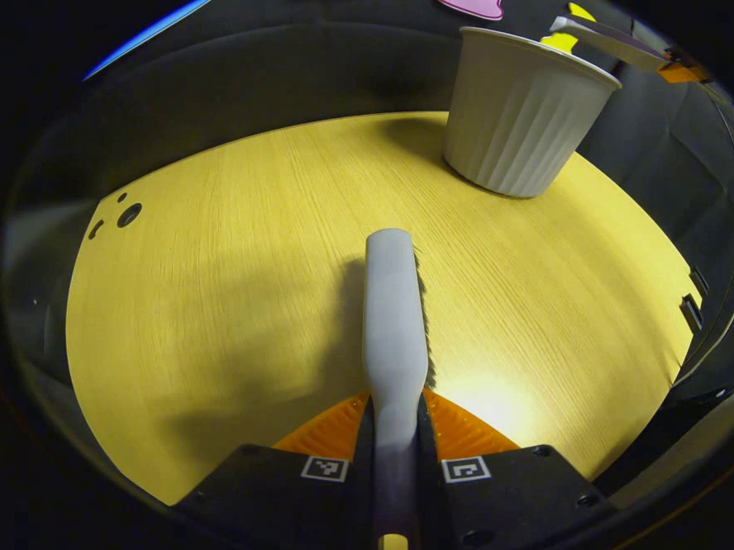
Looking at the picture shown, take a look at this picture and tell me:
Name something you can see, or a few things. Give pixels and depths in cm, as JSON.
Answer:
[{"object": "grey broom", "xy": [393, 309], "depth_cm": 13.7}]

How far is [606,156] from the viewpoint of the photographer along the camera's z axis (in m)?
0.36

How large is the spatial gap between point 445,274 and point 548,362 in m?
0.13

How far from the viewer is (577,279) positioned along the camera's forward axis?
0.21 metres

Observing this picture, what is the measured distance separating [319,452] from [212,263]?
0.21 metres

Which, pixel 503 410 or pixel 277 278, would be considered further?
pixel 277 278

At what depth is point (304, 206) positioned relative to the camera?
26.0 cm

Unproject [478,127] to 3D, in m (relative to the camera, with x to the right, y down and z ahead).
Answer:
(0.116, -0.185, 0.229)

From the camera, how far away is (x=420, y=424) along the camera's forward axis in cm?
10.0

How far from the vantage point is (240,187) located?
27.9 cm

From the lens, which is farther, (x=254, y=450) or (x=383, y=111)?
(x=383, y=111)

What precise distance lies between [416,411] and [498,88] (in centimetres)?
30.6

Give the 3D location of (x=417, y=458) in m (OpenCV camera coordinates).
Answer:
(0.019, 0.089, 0.086)

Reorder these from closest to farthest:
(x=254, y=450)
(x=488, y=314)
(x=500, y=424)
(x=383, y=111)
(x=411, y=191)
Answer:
(x=254, y=450), (x=500, y=424), (x=488, y=314), (x=411, y=191), (x=383, y=111)

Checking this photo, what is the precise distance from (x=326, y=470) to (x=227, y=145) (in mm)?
469

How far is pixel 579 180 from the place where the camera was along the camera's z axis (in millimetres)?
328

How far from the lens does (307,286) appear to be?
210mm

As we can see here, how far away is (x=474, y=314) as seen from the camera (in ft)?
0.64
